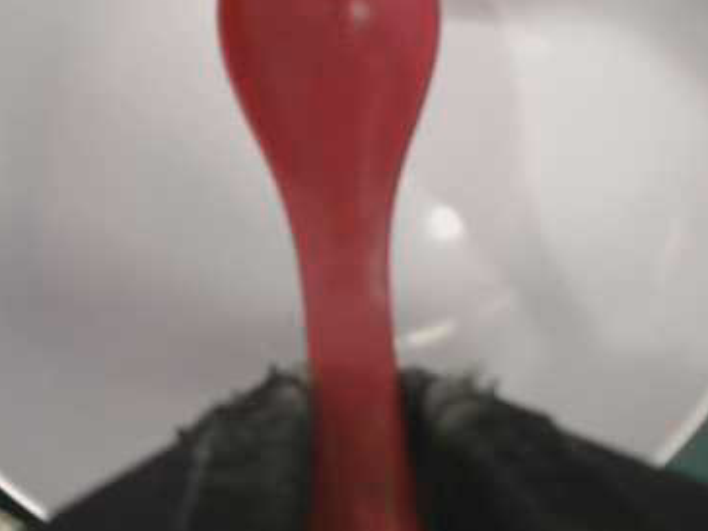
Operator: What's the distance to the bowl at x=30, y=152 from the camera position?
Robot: Its depth is about 240 millimetres.
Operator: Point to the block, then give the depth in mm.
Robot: I can't find the block in this picture.
